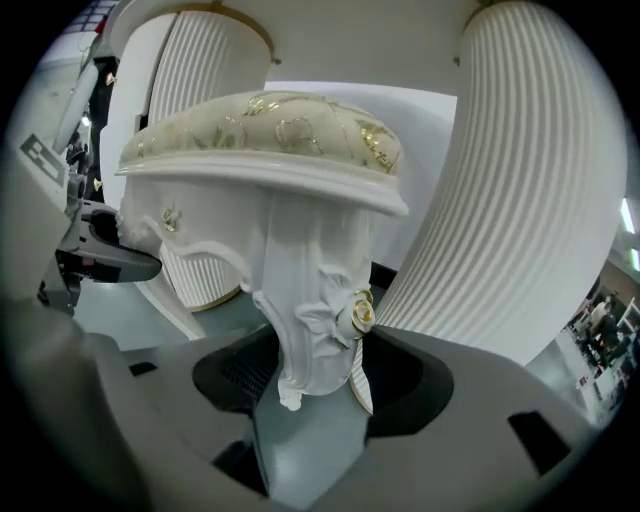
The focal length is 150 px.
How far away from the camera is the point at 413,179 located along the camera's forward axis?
423 mm

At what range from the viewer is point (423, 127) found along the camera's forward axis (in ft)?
1.110
